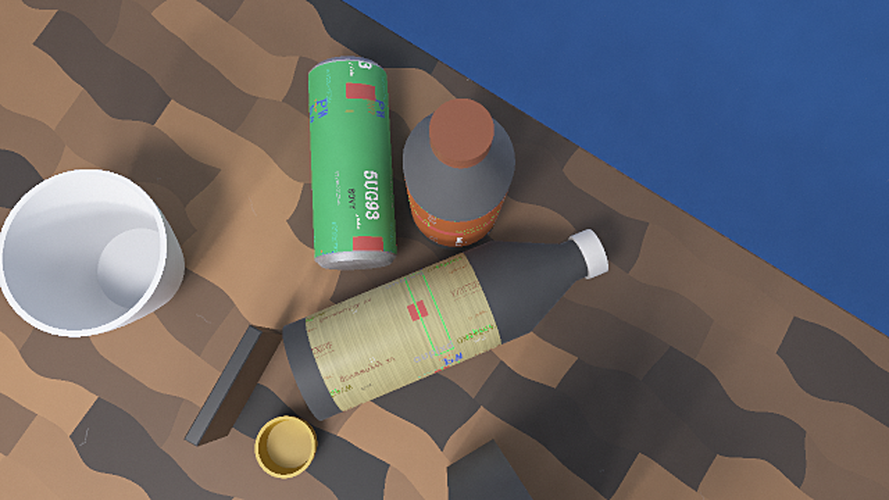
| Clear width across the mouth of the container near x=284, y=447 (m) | 0.03 m |
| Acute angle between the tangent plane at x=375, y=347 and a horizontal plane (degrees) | 9° |
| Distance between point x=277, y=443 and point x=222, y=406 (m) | 0.06 m |
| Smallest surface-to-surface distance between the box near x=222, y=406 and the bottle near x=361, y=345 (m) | 0.01 m |
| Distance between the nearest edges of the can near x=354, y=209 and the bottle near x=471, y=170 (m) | 0.01 m |
